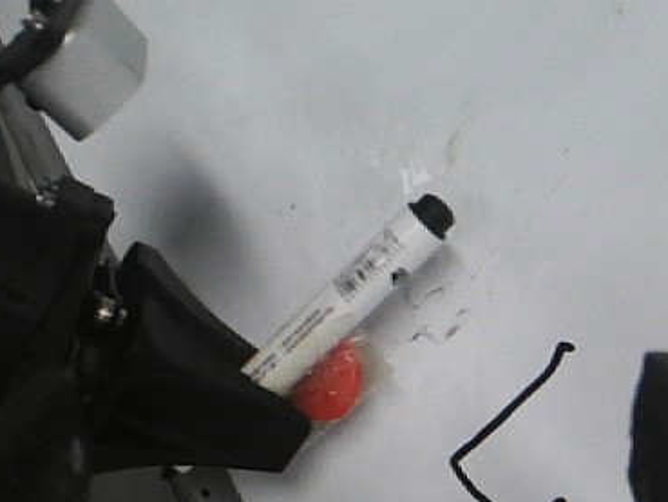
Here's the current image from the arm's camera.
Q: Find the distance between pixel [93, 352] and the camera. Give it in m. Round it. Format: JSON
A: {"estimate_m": 0.26}
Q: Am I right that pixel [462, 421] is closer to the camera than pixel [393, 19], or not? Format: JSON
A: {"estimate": true}
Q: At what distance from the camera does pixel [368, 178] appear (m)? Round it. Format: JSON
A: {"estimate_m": 0.33}
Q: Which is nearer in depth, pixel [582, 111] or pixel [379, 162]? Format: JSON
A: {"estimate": "pixel [582, 111]"}
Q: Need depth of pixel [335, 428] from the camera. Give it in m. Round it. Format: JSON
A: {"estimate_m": 0.31}
